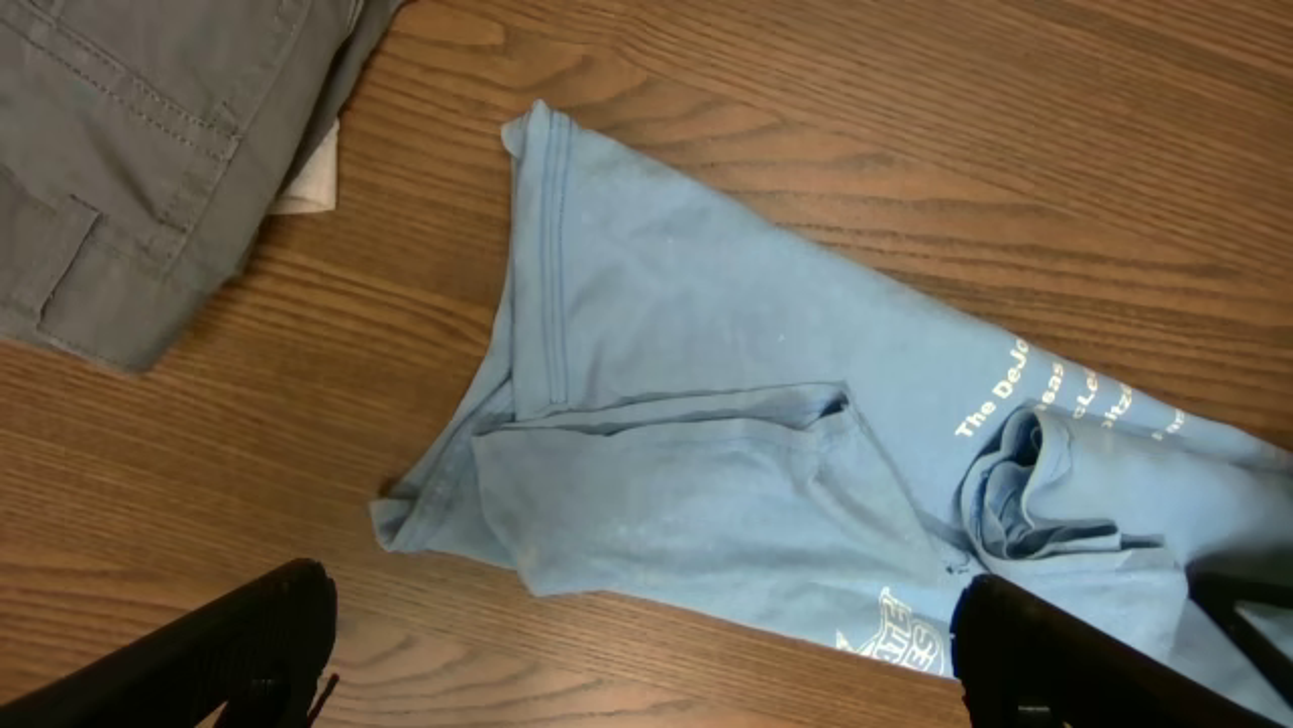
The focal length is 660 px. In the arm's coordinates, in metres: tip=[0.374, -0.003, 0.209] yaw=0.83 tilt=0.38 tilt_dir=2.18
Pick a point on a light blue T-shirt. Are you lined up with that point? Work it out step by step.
Light blue T-shirt: pixel (760, 445)
Where the gripper would land: (607, 400)
Offset right in the picture ≈ 0.070 m
Offset up in the picture ≈ -0.020 m
Picture right, in the arm's axes = (cos(yaw), sin(yaw)) = (cos(0.83), sin(0.83)) = (0.675, 0.738)
Picture up, in the arm's axes = (-sin(yaw), cos(yaw)) = (-0.738, 0.675)
Move = offset right × picture right + offset up × picture up = 0.070 × (0.675, 0.738) + (-0.020) × (-0.738, 0.675) = (0.062, 0.038) m
New position = tip + move = (0.374, -0.003) + (0.062, 0.038) = (0.436, 0.035) m
Length of the move = √(0.062² + 0.038²) = 0.073 m
Lined up (within 0.02 m)? 0.073 ≥ 0.02, so no
